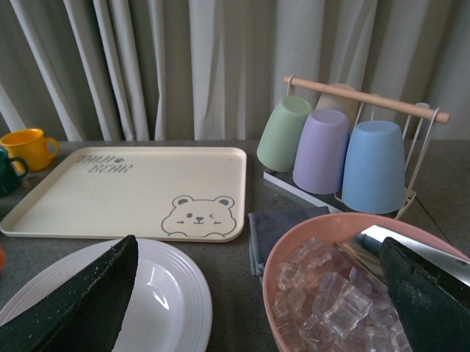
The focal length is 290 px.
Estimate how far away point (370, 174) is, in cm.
35.7
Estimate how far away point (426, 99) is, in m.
0.660
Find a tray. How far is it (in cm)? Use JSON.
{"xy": [165, 193], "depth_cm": 51.7}
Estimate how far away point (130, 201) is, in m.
0.504
